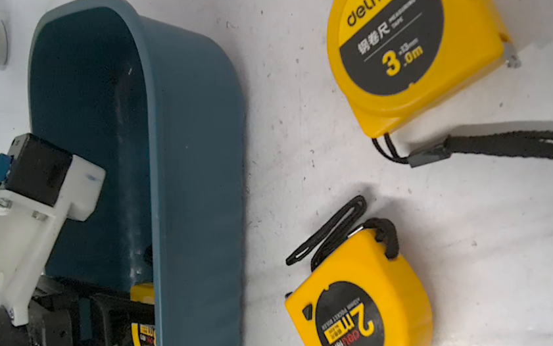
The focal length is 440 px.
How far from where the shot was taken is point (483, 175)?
0.532 ft

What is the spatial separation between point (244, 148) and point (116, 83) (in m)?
0.134

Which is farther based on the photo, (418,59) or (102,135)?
(102,135)

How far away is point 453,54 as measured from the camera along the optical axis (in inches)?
5.66

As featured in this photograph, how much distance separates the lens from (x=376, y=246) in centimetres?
17.4

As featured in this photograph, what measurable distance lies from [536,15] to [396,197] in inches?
3.02

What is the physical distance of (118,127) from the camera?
33.8 centimetres

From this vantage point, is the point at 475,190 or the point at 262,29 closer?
the point at 475,190

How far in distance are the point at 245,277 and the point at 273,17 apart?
0.134 m

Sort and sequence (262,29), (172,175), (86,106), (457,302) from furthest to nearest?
(86,106)
(262,29)
(172,175)
(457,302)

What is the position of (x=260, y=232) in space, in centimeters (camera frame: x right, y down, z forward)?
(-0.9, 3.3, 24.9)

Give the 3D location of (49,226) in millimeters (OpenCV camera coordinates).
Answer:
(-113, 26, 219)

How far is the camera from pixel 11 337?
0.683 ft

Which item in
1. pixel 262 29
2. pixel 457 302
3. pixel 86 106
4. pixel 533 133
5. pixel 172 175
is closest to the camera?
pixel 533 133

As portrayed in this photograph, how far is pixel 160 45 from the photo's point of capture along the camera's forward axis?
0.206 meters

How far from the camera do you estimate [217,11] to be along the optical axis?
26.3 cm

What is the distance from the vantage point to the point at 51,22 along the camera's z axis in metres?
0.271

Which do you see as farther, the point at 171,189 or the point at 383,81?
the point at 171,189

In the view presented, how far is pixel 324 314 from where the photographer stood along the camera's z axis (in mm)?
185

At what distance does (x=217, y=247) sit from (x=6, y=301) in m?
0.104

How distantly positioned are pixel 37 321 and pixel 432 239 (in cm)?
18.5

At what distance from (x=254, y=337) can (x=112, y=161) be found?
0.556 ft

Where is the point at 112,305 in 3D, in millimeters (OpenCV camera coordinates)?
(-81, 62, 214)
